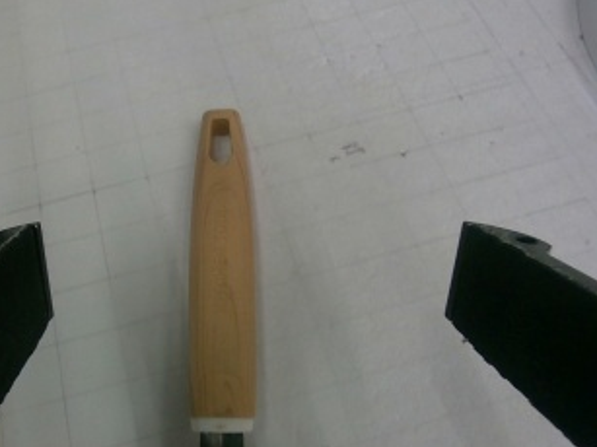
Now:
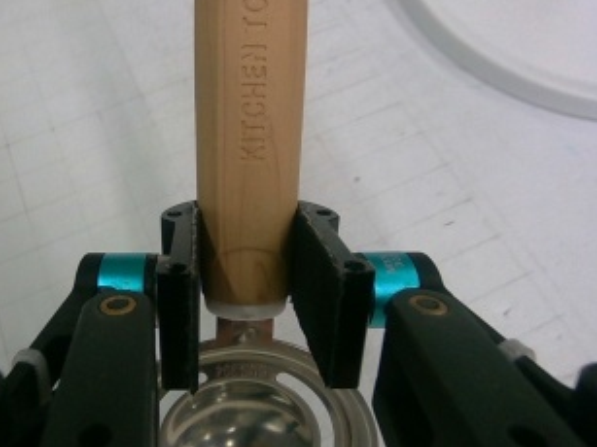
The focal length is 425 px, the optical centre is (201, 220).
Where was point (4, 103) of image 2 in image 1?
[94, 138]
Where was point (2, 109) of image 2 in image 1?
[92, 145]
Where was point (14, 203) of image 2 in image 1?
[96, 264]
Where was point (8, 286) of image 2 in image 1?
[81, 370]
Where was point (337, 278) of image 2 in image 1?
on the gripper
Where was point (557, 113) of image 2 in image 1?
out of view
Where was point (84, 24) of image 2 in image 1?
[194, 50]
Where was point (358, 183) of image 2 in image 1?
hidden
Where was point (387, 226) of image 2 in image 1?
hidden
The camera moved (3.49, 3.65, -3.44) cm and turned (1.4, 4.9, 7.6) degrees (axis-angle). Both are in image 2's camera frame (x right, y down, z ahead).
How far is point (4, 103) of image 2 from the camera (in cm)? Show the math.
Same point in image 1: (94, 138)
Lens distortion: small
Without the rotation = (94, 138) rotated by (-1.4, -4.9, -7.6) degrees = (45, 164)
Disparity in y = 164 − 103 = 61 px
Pixels from centre = 164 − 220 = -56 px
Depth = (focal length × move down − pixels from centre × move ahead) ÷ disparity = (425 × 3.65 − (-56) × (-3.44)) ÷ 61 = (1551.25 − 192.64) ÷ 61 = 1358.61 ÷ 61 = 22.3 cm
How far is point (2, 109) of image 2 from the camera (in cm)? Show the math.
Same point in image 1: (92, 145)
Lens distortion: small
Without the rotation = (92, 145) rotated by (-1.4, -4.9, -7.6) degrees = (44, 172)
Disparity in y = 172 − 109 = 63 px
Pixels from centre = 172 − 220 = -48 px
Depth = (focal length × move down − pixels from centre × move ahead) ÷ disparity = (425 × 3.65 − (-48) × (-3.44)) ÷ 63 = (1551.25 − 165.12) ÷ 63 = 1386.13 ÷ 63 = 22.0 cm
